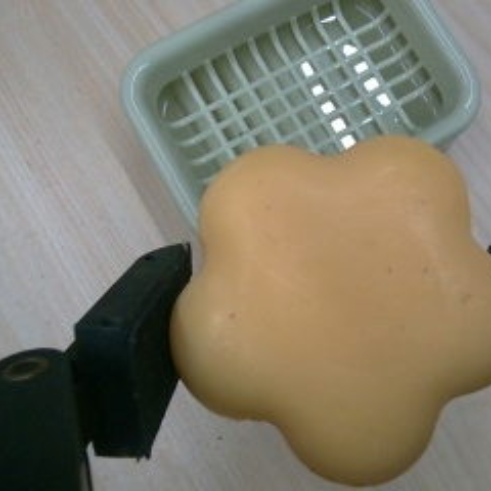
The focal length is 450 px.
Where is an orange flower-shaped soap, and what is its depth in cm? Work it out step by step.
Location: (348, 314)
Endpoints: (221, 413), (458, 176)
Size in pixels = sqrt((458 - 221)^2 + (413 - 176)^2) = 335 px
Actual size: about 5.8 cm
Distance = focal length * actual size / size in pixels = 450 * 5.8 / 335 = 7.8 cm
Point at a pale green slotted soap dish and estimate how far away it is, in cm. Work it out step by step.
Location: (311, 74)
Endpoints: (142, 139), (451, 37)
Size in pixels = sqrt((451 - 142)^2 + (139 - 37)^2) = 325 px
Actual size: about 12.2 cm
Distance = focal length * actual size / size in pixels = 450 * 12.2 / 325 = 16.9 cm
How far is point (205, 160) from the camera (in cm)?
17.2
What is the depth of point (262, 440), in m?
0.175
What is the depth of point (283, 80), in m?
0.184
